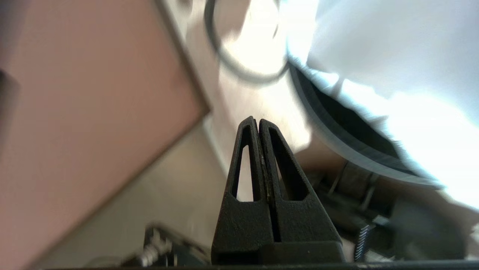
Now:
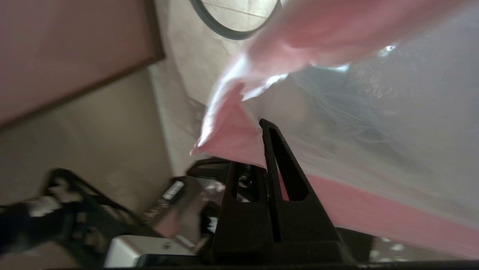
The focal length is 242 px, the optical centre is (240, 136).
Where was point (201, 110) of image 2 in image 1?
hidden
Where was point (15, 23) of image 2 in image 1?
[99, 118]
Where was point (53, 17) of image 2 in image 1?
[120, 105]
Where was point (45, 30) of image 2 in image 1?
[117, 116]
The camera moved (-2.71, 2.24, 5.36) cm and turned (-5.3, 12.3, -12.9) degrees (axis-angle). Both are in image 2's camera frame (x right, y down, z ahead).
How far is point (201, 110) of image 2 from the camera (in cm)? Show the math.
In image 1: hidden, so can't triangulate
Estimated depth ≈ 76.2 cm
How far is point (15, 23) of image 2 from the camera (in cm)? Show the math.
In image 1: (99, 118)
Lens distortion: small
With the camera's turn undone = (99, 118) rotated by (5.3, -12.3, 12.9) degrees = (27, 47)
Parallax in y = 47 − 23 = 24 px
Pixels from centre = 47 − 136 = -89 px
Depth = (focal length × move down − pixels from centre × move ahead) ÷ parallax = (242 × 2.24 − (-89) × 5.36) ÷ 24 = (542.08 − (-477.04)) ÷ 24 = 1019.12 ÷ 24 = 42.5 cm
